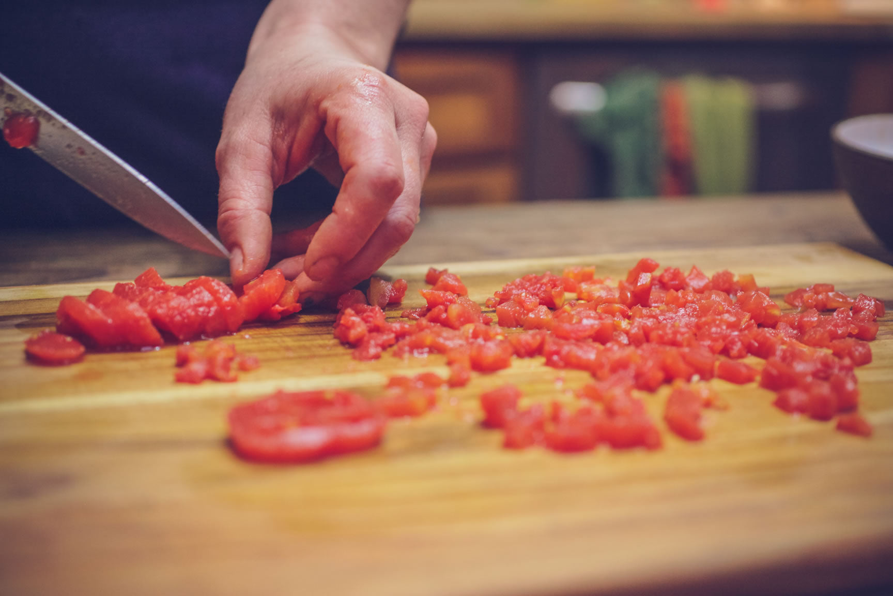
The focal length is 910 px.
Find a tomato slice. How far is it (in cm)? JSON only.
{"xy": [304, 426], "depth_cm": 32.5}
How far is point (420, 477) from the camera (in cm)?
31.3
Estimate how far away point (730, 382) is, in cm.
37.4
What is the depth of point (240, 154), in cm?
43.4
